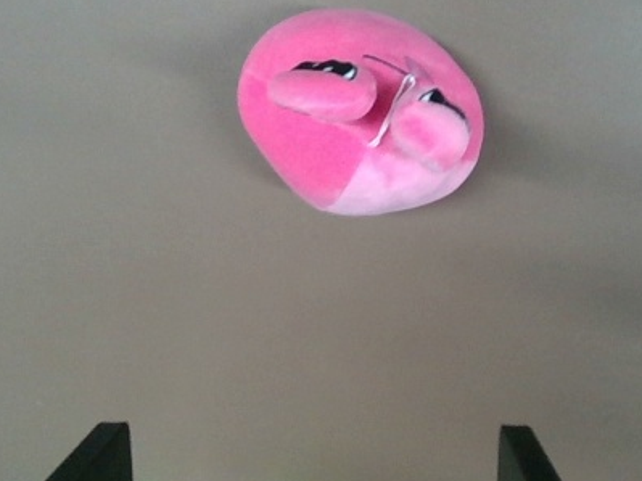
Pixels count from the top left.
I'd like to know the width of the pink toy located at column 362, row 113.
That'd be about 0.181 m.
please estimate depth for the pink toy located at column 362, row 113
0.367 m from the camera.
